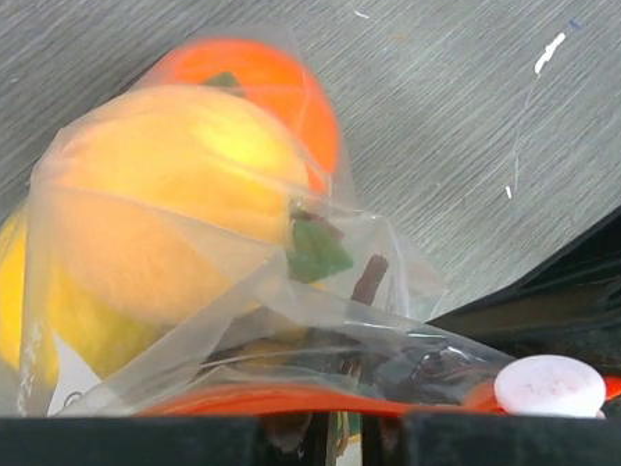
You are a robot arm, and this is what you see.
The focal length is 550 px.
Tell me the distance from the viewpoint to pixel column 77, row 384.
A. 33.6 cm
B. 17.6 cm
B
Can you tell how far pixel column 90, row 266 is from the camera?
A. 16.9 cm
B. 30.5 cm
A
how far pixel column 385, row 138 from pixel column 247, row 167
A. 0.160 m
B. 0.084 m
A
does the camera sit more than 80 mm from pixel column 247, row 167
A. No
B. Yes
B
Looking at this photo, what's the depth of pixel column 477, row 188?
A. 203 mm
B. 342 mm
B
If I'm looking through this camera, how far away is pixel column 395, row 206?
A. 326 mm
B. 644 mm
A
